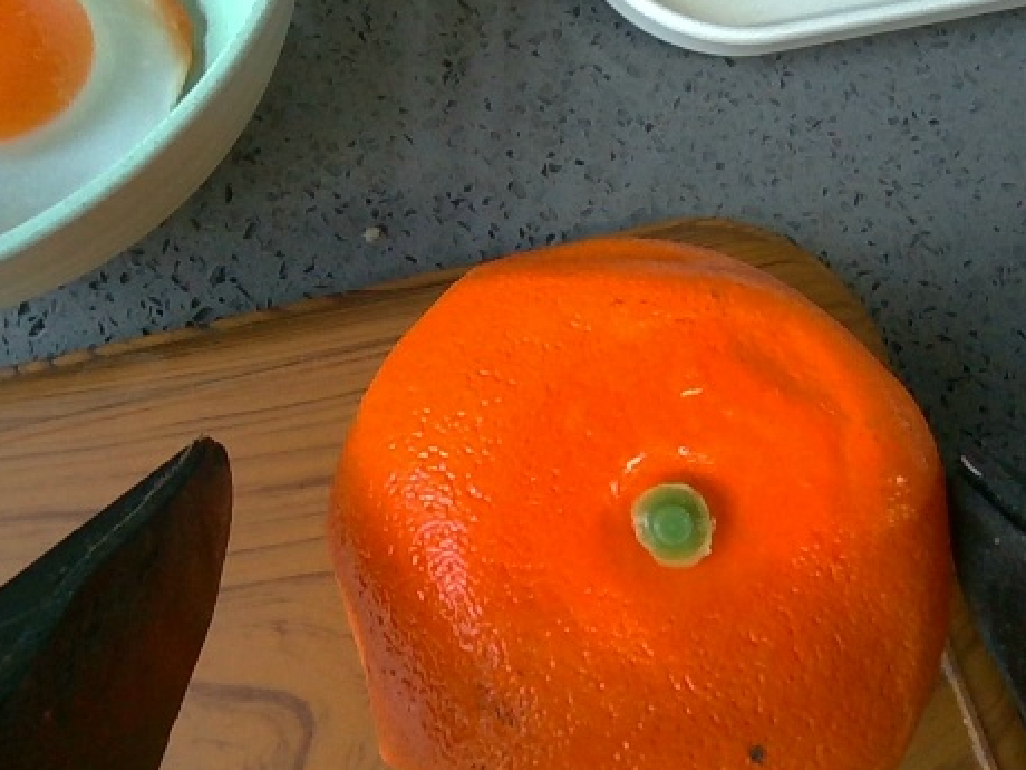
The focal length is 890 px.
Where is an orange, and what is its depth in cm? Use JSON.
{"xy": [639, 516], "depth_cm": 8.5}
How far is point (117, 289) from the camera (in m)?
0.160
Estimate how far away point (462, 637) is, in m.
0.084
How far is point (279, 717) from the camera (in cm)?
13.0
